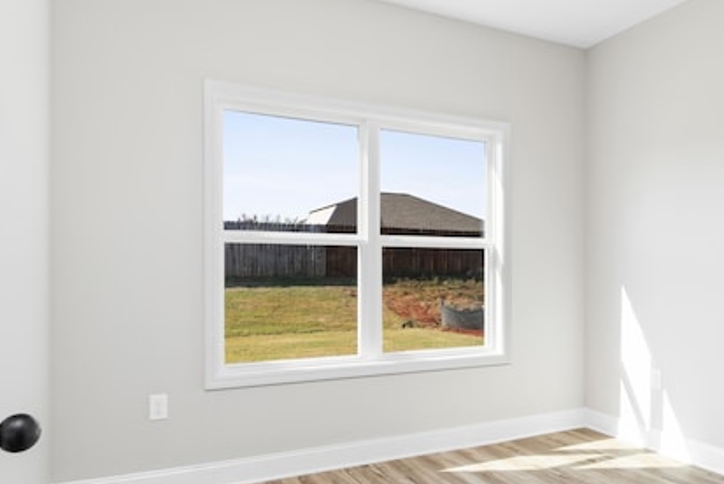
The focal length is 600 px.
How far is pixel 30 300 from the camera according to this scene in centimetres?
242

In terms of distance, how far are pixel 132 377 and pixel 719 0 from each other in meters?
3.70

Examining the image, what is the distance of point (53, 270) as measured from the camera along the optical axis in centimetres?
291

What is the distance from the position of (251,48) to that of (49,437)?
7.03 ft

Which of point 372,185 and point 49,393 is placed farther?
point 372,185

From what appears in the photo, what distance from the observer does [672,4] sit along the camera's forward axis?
3489 mm

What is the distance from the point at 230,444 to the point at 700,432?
261 centimetres

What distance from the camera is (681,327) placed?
338 cm

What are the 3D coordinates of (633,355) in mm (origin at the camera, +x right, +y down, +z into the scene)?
(1755, 729, 3698)

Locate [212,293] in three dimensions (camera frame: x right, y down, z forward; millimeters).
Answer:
(-755, 271, 3178)

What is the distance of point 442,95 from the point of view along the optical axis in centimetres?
378

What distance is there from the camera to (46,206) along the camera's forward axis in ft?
9.30

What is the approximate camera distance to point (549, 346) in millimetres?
4020

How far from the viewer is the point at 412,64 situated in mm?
3698

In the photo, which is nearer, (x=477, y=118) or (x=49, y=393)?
(x=49, y=393)

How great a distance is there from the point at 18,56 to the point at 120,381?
1529 mm

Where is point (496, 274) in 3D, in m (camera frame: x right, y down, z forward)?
(0.91, 0.22, 3.95)

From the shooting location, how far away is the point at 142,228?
3.08m

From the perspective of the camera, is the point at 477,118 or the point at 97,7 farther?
the point at 477,118

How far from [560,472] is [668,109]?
2252mm

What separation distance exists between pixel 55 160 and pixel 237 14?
3.84ft
